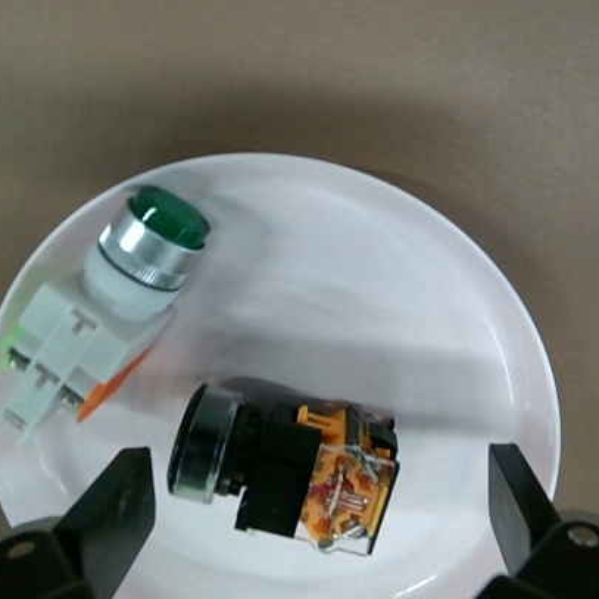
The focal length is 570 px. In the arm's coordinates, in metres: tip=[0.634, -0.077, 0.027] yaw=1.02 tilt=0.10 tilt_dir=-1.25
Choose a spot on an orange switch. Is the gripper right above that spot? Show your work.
Orange switch: pixel (280, 470)
Where the gripper would land: (324, 435)
Gap right in the picture: about -0.012 m
Gap up in the picture: about -0.006 m
Picture right, in the arm's axes = (cos(yaw), sin(yaw)) = (cos(1.02), sin(1.02)) = (0.523, 0.852)
Picture up, in the arm's axes = (-sin(yaw), cos(yaw)) = (-0.852, 0.523)
Move = gap right * picture right + gap up * picture up = -0.012 * (0.523, 0.852) + (-0.006) * (-0.852, 0.523) = (-0.001, -0.013) m
New position = tip + move = (0.634, -0.077) + (-0.001, -0.013) = (0.633, -0.090) m
Length of the move = sqrt((-0.001)^2 + (-0.013)^2) = 0.013 m
Lined up (within 0.02 m)? 0.013 < 0.02, so yes
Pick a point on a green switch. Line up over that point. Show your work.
Green switch: pixel (105, 320)
Where the gripper would land: (324, 435)
Gap right in the picture: about -0.059 m
Gap up in the picture: about 0.041 m
Picture right, in the arm's axes = (cos(yaw), sin(yaw)) = (cos(1.02), sin(1.02)) = (0.523, 0.852)
Picture up, in the arm's axes = (-sin(yaw), cos(yaw)) = (-0.852, 0.523)
Move = gap right * picture right + gap up * picture up = -0.059 * (0.523, 0.852) + 0.041 * (-0.852, 0.523) = (-0.066, -0.029) m
New position = tip + move = (0.634, -0.077) + (-0.066, -0.029) = (0.568, -0.106) m
Length of the move = sqrt((-0.066)^2 + (-0.029)^2) = 0.072 m
Lined up before moving (within 0.02 m)? 0.072 >= 0.02, so no
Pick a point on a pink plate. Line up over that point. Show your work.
Pink plate: pixel (474, 320)
Where the gripper would land: (324, 435)
Gap right in the picture: about 0.047 m
Gap up in the picture: about 0.032 m
Picture right, in the arm's axes = (cos(yaw), sin(yaw)) = (cos(1.02), sin(1.02)) = (0.523, 0.852)
Picture up, in the arm's axes = (-sin(yaw), cos(yaw)) = (-0.852, 0.523)
Move = gap right * picture right + gap up * picture up = 0.047 * (0.523, 0.852) + 0.032 * (-0.852, 0.523) = (-0.003, 0.057) m
New position = tip + move = (0.634, -0.077) + (-0.003, 0.057) = (0.631, -0.020) m
Length of the move = sqrt((-0.003)^2 + 0.057^2) = 0.057 m
Lined up before moving (within 0.02 m)? 0.057 >= 0.02, so no
